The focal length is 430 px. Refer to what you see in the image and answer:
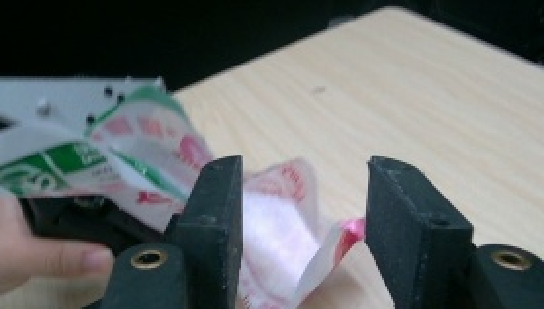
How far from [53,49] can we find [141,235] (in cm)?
92.0

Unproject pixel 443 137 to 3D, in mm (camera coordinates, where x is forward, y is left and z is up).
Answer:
(414, -166, 16)

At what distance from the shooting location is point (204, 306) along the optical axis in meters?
0.07

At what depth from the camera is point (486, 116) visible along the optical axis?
1.413 ft

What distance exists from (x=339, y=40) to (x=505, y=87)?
0.704ft

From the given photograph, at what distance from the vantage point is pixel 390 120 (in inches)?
17.40

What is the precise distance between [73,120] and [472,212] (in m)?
0.30

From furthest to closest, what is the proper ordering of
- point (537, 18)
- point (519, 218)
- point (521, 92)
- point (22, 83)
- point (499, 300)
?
point (537, 18) → point (521, 92) → point (519, 218) → point (22, 83) → point (499, 300)

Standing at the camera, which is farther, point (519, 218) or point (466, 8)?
point (466, 8)

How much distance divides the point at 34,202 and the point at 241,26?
1131 mm

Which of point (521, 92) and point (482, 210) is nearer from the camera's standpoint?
point (482, 210)

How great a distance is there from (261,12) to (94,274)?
1178 mm

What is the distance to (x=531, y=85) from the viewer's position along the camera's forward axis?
1.521ft

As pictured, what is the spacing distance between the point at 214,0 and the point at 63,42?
410 mm

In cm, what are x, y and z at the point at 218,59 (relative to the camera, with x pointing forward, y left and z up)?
(127.5, 16.1, 28.3)

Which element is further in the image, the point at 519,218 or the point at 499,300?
the point at 519,218

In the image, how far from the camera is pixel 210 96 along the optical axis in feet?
1.66

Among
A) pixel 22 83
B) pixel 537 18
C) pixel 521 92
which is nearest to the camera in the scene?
pixel 22 83

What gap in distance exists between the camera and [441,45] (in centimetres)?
54.1

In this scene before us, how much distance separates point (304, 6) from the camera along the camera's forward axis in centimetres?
139.6

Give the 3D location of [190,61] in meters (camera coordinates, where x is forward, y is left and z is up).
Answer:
(1.220, 0.232, 0.265)

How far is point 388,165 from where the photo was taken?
3.81 inches

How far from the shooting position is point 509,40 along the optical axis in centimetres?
145.3
